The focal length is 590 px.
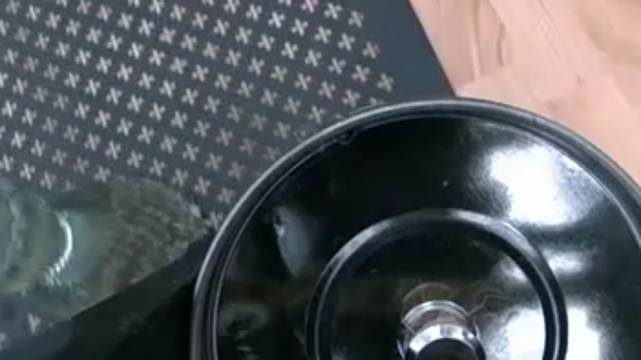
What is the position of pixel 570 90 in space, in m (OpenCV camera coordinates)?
(0.160, -0.057, 0.362)

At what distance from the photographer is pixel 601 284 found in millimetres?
82

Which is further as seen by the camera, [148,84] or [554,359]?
[148,84]

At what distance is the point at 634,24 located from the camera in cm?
36.1

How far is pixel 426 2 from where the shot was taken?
39.4 centimetres

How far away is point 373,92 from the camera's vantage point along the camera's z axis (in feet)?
0.81

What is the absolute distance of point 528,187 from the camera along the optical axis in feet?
0.27

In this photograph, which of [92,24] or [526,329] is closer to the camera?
[526,329]

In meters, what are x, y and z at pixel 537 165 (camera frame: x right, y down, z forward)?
(0.031, -0.002, 0.080)

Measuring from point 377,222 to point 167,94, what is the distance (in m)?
0.20

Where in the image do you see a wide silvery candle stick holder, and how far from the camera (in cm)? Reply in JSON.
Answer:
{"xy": [431, 295], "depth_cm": 8.4}

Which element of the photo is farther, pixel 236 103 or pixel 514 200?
pixel 236 103

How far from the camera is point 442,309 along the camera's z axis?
80 mm

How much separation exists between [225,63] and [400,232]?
194mm

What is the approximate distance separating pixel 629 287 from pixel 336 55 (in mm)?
187

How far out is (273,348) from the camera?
0.275 ft

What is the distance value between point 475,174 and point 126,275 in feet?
0.64

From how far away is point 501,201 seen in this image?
3.23 inches
